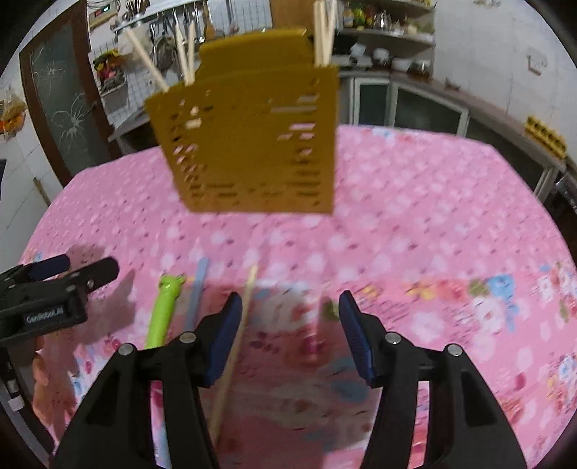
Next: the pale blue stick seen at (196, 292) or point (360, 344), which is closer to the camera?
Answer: point (360, 344)
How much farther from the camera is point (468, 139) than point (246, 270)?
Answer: 0.587 metres
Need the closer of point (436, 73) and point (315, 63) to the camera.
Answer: point (315, 63)
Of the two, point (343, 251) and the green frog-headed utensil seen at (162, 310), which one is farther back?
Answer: point (343, 251)
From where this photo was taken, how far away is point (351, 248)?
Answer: 0.176 metres
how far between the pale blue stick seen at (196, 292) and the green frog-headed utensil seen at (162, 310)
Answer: 0.032 metres
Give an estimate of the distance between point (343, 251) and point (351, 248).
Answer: 0.008 metres
